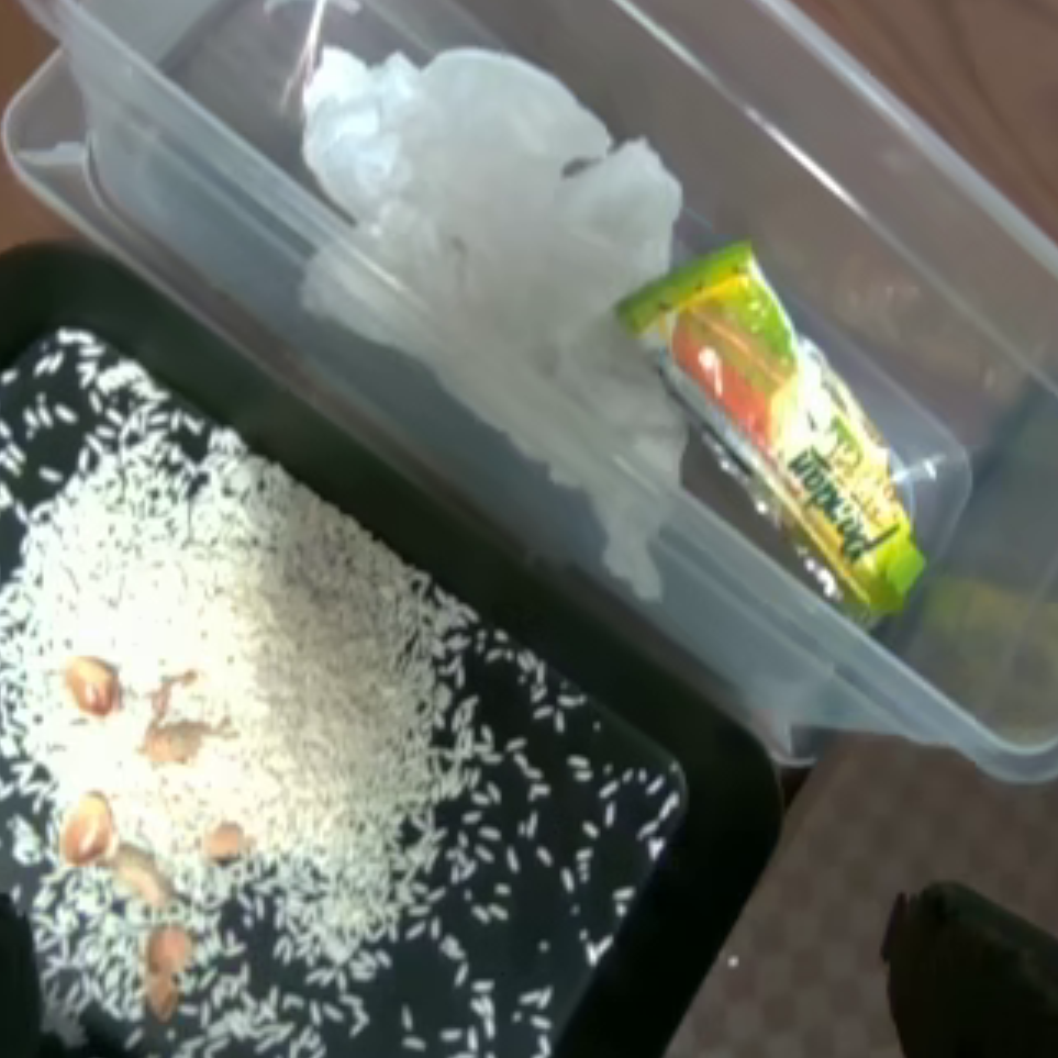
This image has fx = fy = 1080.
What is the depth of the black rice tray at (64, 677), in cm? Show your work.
Real size: about 17.9 cm
Opposite edges: (47, 1006), (390, 470)
Size in pixels = sqrt((390 - 47)^2 + (1006 - 470)^2) = 636 px
Depth = focal length * real size / size in pixels = 1080 * 17.9 / 636 = 30.4 cm
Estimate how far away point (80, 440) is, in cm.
31.1
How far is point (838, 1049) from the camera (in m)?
0.352
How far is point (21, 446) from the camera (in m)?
0.306
